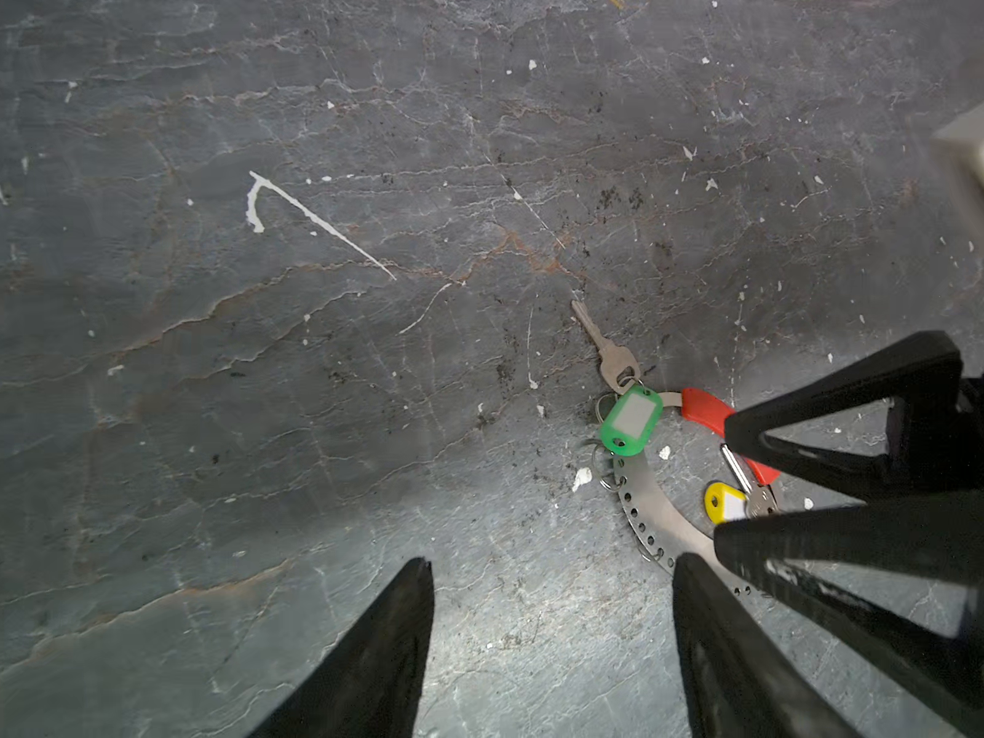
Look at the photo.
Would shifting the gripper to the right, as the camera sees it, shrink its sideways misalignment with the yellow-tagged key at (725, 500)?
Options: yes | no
yes
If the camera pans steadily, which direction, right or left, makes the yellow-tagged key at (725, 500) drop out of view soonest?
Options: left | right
left
